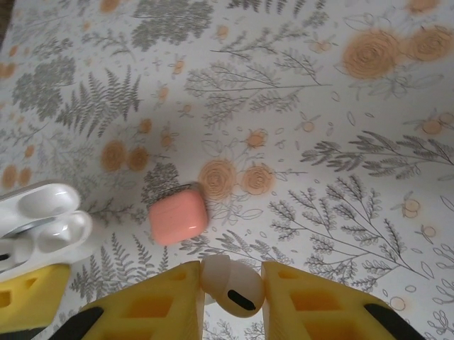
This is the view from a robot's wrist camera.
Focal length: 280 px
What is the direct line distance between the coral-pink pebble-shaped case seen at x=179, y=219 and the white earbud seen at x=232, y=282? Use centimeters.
approx 17.9 cm
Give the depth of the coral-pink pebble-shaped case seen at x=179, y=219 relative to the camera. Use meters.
Roughly 0.254 m.
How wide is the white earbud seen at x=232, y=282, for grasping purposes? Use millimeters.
It measures about 14 mm.
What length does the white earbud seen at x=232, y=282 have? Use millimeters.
21 mm end to end.
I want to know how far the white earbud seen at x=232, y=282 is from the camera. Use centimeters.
Somewhere near 8.1 cm.
